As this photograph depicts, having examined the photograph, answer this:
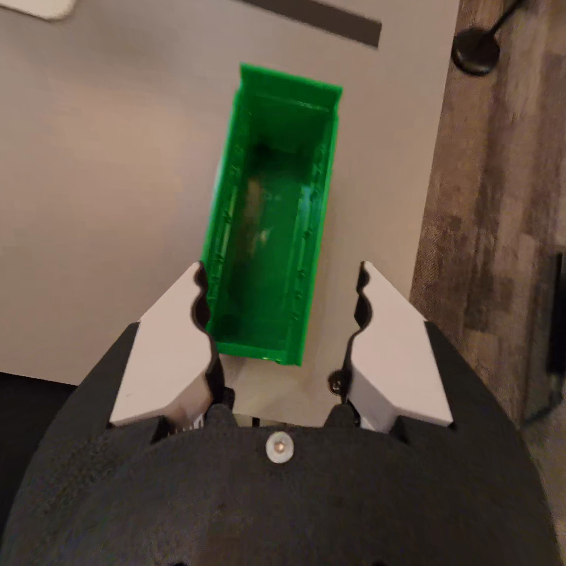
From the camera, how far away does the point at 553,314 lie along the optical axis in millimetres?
1109

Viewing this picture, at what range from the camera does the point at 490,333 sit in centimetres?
107.8

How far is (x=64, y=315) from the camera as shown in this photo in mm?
292

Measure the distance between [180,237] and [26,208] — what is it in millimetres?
189

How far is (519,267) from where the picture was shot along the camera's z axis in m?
1.11

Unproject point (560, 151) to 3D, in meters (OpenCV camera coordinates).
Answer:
(1.387, -0.654, 1.185)

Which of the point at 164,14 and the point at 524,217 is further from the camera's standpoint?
the point at 524,217

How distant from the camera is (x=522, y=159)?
3.804ft

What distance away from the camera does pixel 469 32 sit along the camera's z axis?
45.56 inches

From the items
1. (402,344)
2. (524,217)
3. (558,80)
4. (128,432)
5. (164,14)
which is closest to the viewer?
(128,432)

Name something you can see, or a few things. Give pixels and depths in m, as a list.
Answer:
- floor (490, 183): 1.132 m

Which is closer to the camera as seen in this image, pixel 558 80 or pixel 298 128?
pixel 298 128

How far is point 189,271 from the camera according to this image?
11.4cm

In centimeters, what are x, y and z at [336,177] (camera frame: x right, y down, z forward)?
(7.7, -15.2, 34.3)

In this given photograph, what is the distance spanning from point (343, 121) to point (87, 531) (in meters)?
0.44

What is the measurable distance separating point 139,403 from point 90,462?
1.3 cm

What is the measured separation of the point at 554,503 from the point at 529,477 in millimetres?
1799

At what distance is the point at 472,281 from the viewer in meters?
1.09
